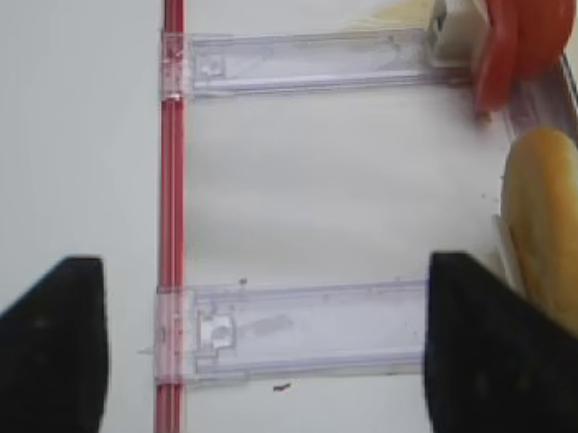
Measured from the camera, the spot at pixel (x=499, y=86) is 36 cm away.
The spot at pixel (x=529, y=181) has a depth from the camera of 28 cm.
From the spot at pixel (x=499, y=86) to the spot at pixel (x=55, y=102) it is 21 cm.
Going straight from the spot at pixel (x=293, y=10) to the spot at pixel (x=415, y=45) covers 7 cm.
